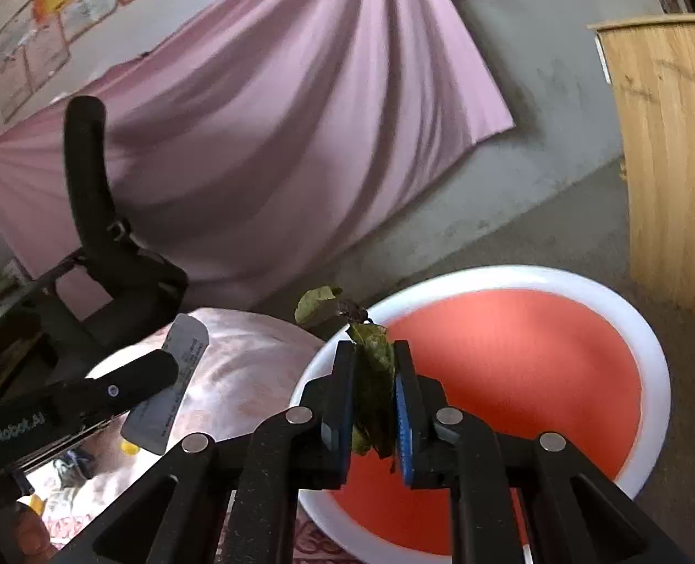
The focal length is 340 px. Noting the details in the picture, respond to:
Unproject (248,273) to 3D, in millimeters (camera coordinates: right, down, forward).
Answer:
(-327, -25, 1084)

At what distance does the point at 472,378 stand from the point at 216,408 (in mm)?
235

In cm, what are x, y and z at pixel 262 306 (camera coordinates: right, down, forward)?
(-29.3, 8.5, 114.2)

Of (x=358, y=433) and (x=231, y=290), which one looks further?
(x=231, y=290)

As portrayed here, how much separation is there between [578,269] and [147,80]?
151.2cm

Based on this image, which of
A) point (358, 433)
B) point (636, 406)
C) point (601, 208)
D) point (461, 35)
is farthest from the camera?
point (601, 208)

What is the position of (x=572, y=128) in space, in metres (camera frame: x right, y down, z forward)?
(1.063, -0.719, 1.226)

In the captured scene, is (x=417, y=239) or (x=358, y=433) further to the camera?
(x=417, y=239)

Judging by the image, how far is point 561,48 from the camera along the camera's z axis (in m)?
1.065

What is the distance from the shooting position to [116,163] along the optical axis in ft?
2.811

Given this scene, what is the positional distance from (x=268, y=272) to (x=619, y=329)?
102.2cm

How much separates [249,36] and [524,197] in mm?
1247

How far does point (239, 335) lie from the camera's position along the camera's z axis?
0.340 m

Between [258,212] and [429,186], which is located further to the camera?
[429,186]

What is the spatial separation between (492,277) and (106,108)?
44.90 inches

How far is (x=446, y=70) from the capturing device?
993 millimetres

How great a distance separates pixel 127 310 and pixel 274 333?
1.976 ft

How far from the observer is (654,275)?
0.642 meters

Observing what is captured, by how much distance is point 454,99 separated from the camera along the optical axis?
1051mm

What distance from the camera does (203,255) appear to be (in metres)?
1.034

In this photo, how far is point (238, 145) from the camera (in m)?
0.933

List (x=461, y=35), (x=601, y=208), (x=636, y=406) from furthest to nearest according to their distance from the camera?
(x=601, y=208) → (x=461, y=35) → (x=636, y=406)

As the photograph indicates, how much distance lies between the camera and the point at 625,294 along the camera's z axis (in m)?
0.735
